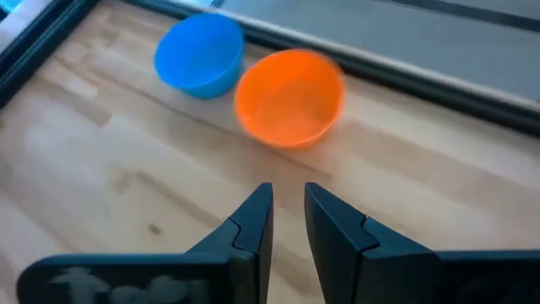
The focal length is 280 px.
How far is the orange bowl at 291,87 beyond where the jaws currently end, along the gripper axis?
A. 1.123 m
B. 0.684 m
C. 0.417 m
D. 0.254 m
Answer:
D
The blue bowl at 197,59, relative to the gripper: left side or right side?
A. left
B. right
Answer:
A
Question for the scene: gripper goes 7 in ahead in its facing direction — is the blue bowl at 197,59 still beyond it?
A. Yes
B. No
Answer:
A
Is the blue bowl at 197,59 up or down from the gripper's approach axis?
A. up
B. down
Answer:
A
